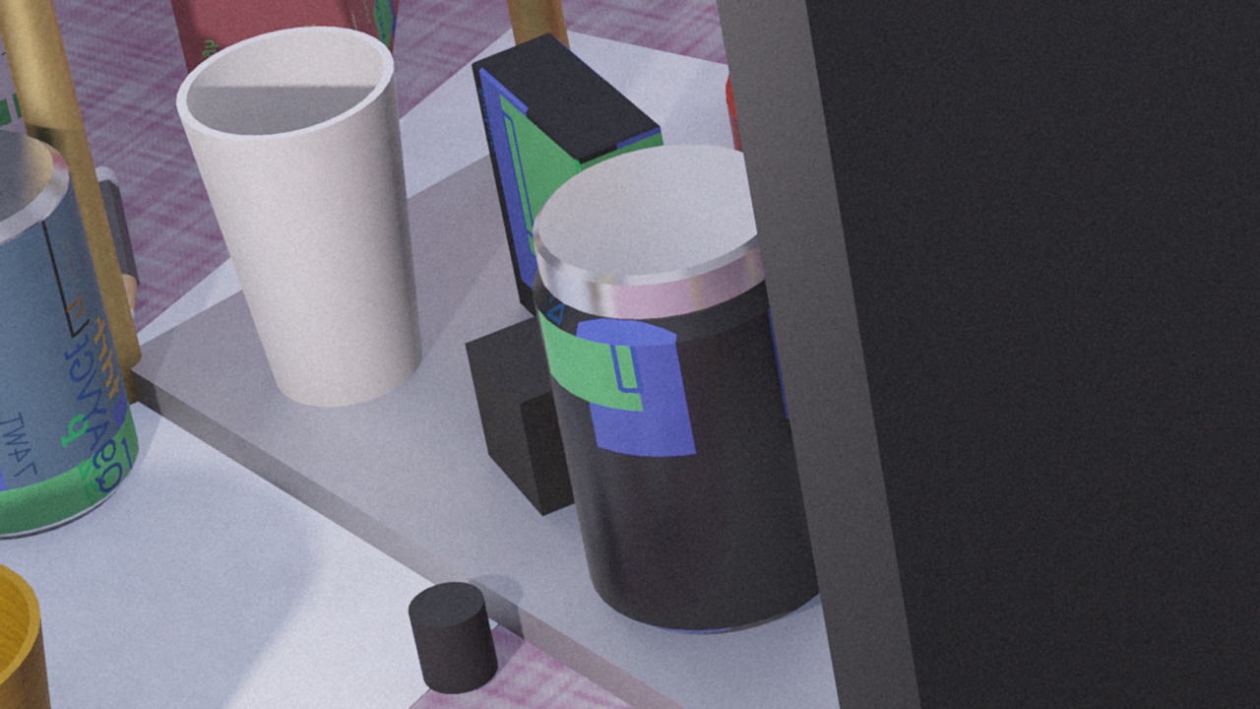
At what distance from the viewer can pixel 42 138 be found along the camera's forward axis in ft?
5.339

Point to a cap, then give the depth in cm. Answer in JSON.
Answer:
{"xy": [453, 637], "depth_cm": 150.9}

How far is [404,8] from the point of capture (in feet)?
6.158

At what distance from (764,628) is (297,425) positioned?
0.201 m

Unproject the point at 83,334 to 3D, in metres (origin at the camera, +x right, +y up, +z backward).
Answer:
(-0.168, 0.006, -1.605)

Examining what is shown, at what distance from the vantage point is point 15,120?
5.979 feet

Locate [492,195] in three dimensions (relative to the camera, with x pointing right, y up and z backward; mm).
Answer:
(-46, 53, -1730)

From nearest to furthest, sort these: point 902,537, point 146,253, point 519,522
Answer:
point 902,537
point 519,522
point 146,253

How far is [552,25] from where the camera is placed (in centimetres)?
174.0

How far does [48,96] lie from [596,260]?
9.81 inches

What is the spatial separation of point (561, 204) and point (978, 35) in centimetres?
54.6

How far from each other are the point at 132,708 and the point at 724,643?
18.0 centimetres

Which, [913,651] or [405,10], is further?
[405,10]

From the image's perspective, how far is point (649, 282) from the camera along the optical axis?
4.709ft

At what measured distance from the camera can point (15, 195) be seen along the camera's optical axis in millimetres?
1583

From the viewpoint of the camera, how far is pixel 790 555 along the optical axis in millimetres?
1489

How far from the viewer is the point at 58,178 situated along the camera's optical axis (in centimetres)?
159.1
